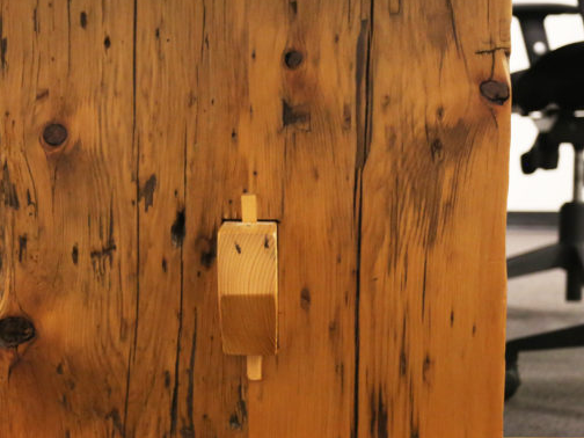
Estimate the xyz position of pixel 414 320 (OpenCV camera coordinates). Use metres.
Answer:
(0.12, 0.10, 0.88)

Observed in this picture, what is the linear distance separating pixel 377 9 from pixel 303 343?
0.33 m

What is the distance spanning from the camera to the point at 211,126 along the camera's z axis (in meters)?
0.87

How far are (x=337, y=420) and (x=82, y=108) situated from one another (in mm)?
392

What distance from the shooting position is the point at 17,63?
0.86 metres

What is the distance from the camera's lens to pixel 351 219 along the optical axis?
876mm

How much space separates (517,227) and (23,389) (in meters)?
3.94

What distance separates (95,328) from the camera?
2.90 ft

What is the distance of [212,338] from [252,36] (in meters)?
0.29

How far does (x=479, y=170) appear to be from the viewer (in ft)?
2.86

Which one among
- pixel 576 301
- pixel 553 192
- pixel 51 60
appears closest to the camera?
pixel 51 60

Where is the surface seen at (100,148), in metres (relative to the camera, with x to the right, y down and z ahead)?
(-0.18, -0.07, 0.87)

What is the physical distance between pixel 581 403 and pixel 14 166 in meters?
1.11

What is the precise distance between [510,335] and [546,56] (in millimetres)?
907

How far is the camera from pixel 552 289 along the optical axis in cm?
286

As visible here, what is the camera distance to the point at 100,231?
0.88m

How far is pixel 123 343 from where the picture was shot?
0.89 metres

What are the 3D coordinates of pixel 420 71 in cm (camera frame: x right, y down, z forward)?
(12, -14, 86)

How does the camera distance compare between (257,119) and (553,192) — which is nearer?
(257,119)

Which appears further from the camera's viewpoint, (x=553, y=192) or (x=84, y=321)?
(x=553, y=192)

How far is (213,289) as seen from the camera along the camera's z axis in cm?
88

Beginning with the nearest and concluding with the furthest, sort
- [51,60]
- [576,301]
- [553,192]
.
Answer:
1. [51,60]
2. [576,301]
3. [553,192]

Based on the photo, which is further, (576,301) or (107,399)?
(576,301)
